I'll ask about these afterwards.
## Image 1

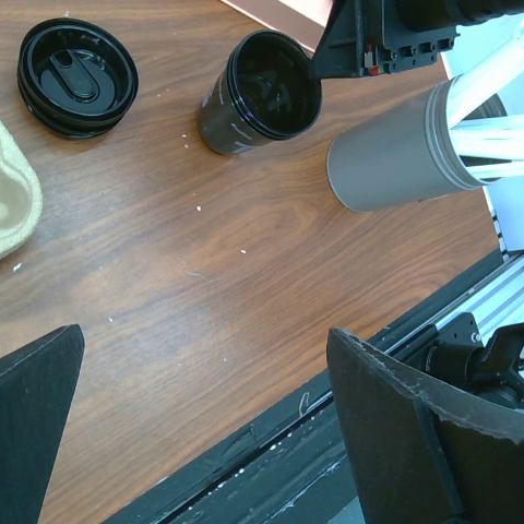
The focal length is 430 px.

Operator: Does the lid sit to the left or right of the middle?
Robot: Left.
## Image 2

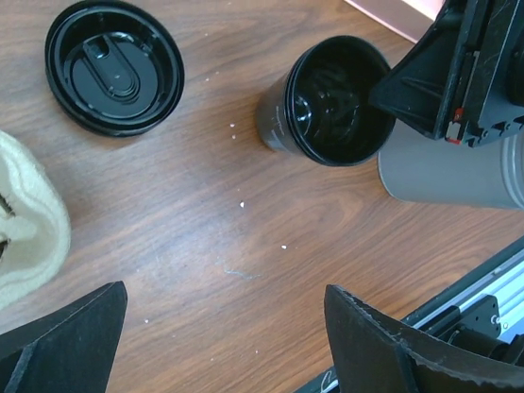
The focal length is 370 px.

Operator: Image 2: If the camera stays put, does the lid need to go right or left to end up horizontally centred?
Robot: Right.
